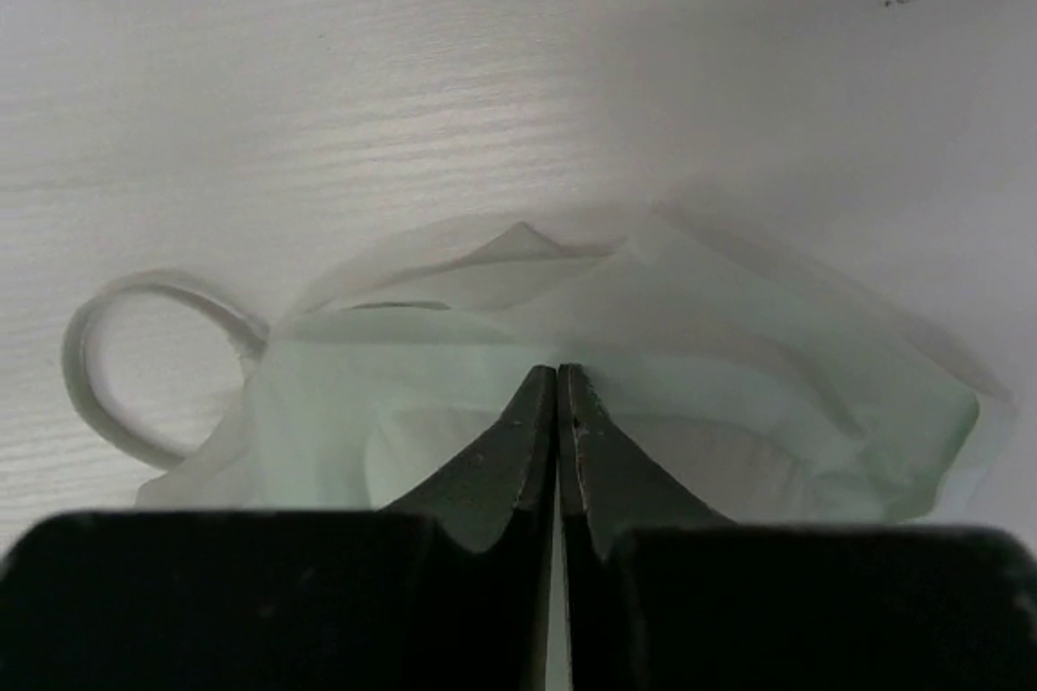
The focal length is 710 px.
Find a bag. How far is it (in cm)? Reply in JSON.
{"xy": [747, 374], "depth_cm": 15.9}
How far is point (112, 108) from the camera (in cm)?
16.7
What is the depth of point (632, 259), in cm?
16.0
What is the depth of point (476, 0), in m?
0.156
